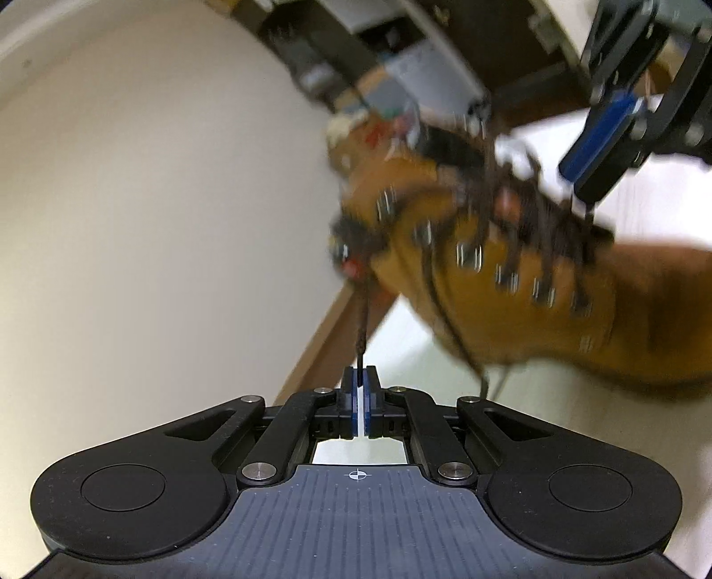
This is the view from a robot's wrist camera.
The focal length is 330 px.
Q1. Please tell me the depth of the point at (74, 279) as seen from the camera. Answer in feet. Digits only.
A1. 3.7

Q2. How far does the camera sit from the point at (264, 23) in feet? Digits only.
A2. 6.0

Q3. How much distance lies between the point at (74, 279) and the point at (303, 231), point to point in feet? Digits only.
A3. 4.3

Q4. what is distance of the point at (140, 407) to the camera
Answer in feet. Digits only.
A4. 4.1

Q5. Nearer to camera: the point at (548, 393), or the point at (303, 231)?
A5. point at (548, 393)

Q6. Measure the straight-line distance from the point at (548, 393) to the point at (264, 23). Answer in feet. Digits only.
A6. 9.2

Q7. Checking: how far is the point at (98, 254) from my camera right now in feet? Digits only.
A7. 4.0

Q8. The point at (174, 254) is how far from the camera in feet? Digits only.
A8. 4.8

